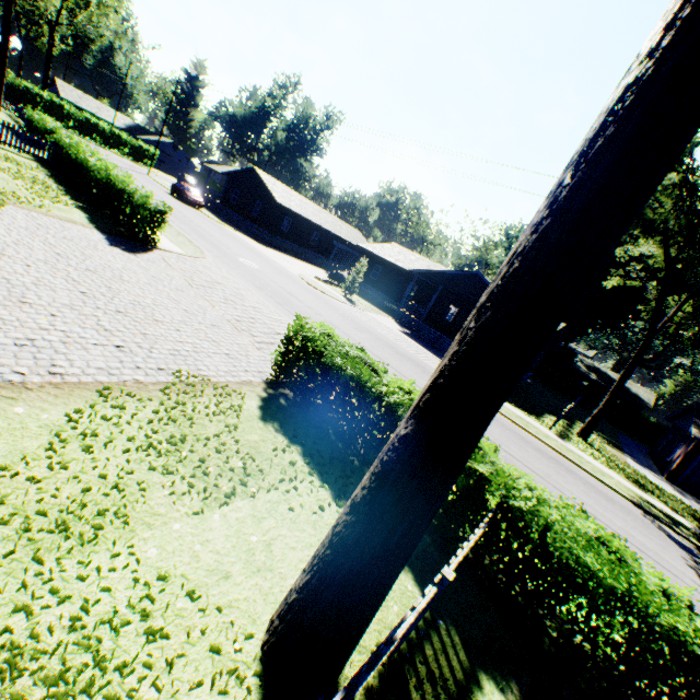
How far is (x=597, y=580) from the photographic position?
15.5 feet

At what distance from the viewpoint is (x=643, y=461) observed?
1062 inches

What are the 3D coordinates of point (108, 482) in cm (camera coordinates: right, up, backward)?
(-292, -161, -423)

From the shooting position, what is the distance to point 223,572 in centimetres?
392

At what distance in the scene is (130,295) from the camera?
30.7ft

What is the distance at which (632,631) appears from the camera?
4469mm

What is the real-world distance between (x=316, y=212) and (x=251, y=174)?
29.6ft

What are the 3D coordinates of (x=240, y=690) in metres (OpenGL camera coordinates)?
(-0.96, -2.98, -3.07)

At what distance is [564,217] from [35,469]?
5631 millimetres

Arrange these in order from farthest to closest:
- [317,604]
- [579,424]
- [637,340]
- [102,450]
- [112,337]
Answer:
[637,340], [579,424], [112,337], [102,450], [317,604]

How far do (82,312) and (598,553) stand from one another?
33.7ft

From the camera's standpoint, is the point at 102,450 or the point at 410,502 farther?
the point at 102,450

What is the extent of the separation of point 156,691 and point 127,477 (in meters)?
2.34

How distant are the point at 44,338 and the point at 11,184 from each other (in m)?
12.0

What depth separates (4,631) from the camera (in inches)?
106

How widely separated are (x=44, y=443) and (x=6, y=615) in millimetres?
2049

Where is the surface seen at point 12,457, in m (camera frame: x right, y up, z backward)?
(-3.81, -1.22, -3.95)

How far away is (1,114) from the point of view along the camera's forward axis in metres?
30.0

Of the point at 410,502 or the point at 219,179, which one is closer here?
the point at 410,502

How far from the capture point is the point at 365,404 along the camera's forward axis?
279 inches

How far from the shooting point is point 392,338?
2228cm

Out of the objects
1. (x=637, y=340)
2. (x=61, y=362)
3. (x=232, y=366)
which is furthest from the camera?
(x=637, y=340)

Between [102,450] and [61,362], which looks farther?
[61,362]
